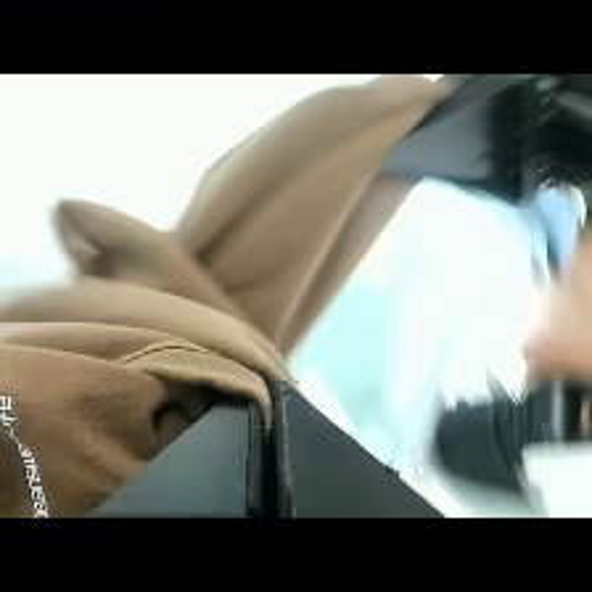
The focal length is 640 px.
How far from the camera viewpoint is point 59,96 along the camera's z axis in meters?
0.521

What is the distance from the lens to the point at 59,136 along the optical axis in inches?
20.13

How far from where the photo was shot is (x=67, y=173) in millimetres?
506

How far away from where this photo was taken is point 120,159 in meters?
0.541

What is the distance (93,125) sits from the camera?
0.534 metres

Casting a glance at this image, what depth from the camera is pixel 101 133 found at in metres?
0.537

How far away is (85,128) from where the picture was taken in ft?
1.735

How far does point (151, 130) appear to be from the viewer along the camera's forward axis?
0.570 meters

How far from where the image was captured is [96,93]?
0.544 m
